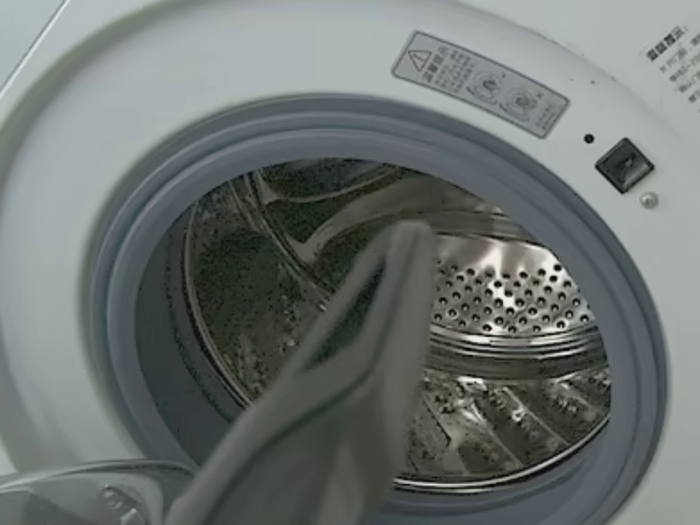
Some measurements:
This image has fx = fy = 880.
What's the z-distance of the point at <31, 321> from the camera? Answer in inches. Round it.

24 inches, roughly.

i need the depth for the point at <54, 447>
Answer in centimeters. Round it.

That's 65 centimeters.

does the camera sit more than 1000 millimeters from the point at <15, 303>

No

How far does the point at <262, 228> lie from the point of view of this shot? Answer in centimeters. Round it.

The depth is 96 centimeters.

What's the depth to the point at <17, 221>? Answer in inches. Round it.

Roughly 22 inches.

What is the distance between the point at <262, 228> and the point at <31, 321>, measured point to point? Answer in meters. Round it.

Roughly 0.38 meters in a straight line.

